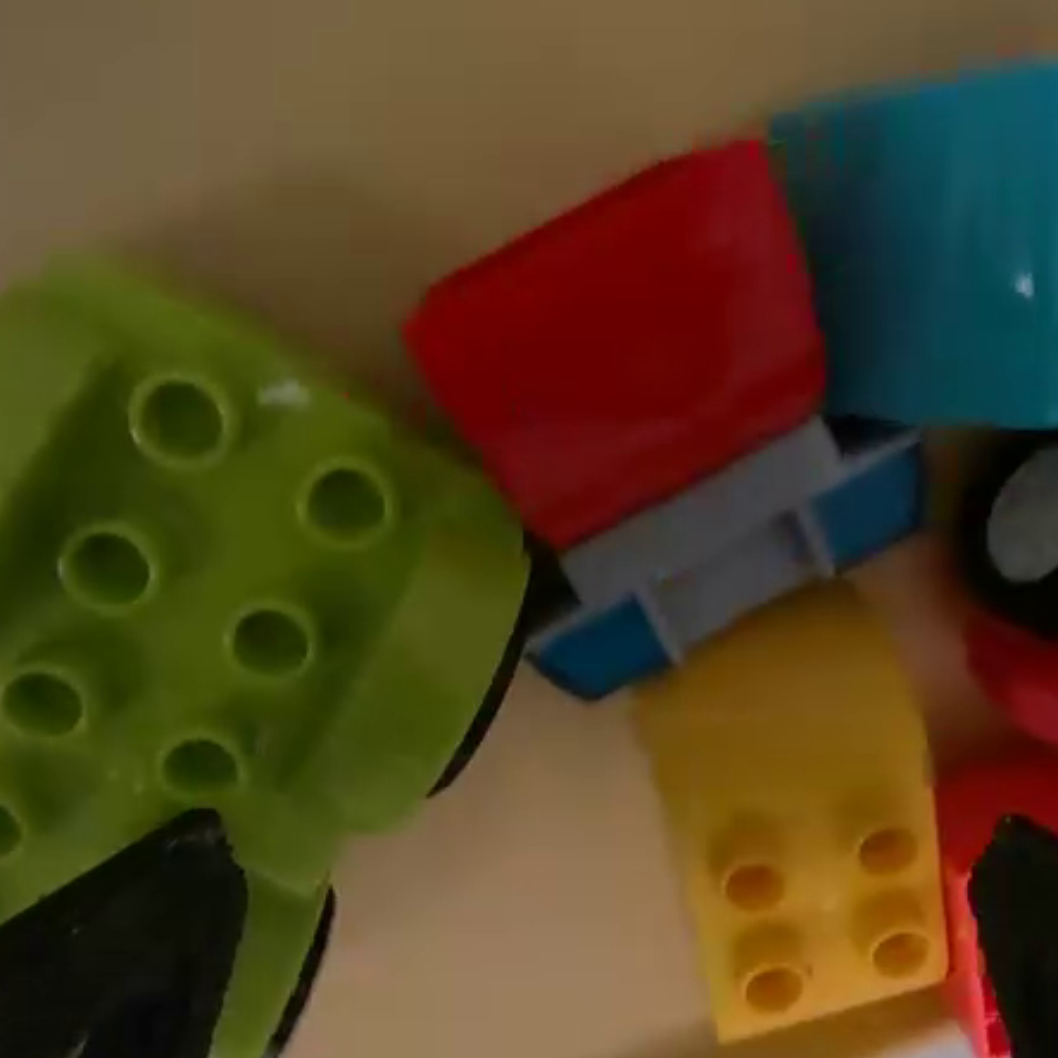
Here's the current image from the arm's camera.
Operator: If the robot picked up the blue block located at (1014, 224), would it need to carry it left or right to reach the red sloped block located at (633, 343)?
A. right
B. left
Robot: B
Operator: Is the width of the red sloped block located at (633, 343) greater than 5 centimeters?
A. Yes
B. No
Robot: B
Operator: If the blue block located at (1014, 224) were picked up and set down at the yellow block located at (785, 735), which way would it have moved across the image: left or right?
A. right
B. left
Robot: B
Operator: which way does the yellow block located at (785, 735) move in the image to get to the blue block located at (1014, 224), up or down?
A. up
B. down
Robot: A
